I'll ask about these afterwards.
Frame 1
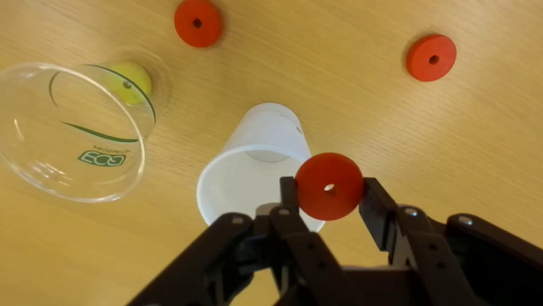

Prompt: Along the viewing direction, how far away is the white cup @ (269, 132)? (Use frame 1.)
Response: 209 mm, roughly.

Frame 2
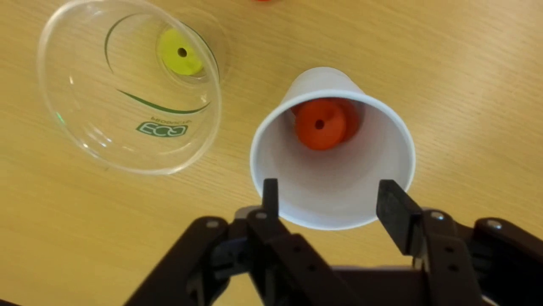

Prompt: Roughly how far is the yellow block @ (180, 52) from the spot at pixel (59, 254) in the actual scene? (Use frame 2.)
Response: My estimate is 327 mm.

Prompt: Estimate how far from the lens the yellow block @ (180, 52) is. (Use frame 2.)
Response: I'd say 247 mm.

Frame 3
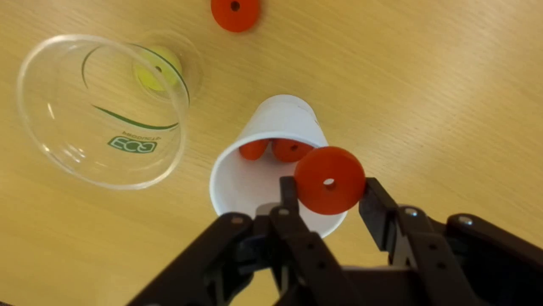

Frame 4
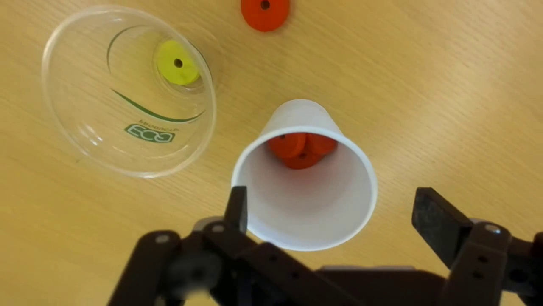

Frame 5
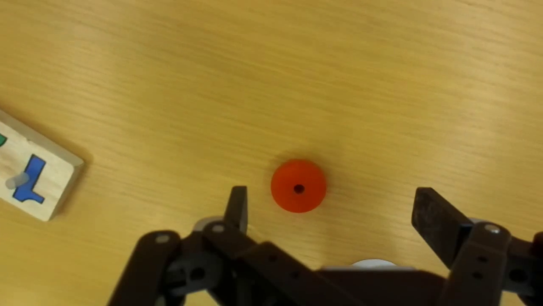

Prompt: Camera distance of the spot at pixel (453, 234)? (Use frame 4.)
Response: It's roughly 126 mm from the lens.

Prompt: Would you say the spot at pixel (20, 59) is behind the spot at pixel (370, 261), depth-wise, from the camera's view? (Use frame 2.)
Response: No

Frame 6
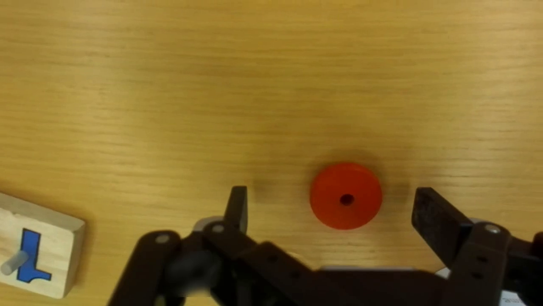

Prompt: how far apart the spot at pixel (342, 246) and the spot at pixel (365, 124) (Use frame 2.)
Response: About 163 mm, straight-line.

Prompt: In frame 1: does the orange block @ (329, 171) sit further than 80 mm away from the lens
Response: Yes

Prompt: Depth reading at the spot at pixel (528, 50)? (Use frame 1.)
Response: Roughly 255 mm.

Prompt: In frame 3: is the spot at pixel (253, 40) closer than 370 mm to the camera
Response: Yes

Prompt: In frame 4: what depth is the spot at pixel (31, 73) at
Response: About 281 mm from the camera.

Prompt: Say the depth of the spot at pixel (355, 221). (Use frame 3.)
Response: About 348 mm.

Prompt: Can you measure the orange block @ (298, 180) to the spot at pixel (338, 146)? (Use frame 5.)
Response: I get 35 mm.

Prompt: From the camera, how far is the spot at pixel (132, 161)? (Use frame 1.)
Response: Close to 231 mm.

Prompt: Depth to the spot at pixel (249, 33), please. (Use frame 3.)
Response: The depth is 253 mm.

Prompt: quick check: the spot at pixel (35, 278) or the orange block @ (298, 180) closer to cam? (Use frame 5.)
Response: The orange block @ (298, 180) is closest.

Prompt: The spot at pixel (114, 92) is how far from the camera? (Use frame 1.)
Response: It's roughly 178 mm from the lens.

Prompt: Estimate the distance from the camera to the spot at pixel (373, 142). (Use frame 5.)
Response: Somewhere near 206 mm.

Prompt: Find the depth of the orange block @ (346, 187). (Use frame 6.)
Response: The depth is 159 mm.

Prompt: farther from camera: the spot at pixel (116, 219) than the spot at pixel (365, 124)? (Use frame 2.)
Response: Yes

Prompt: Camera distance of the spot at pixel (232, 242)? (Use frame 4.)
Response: 106 mm, roughly.

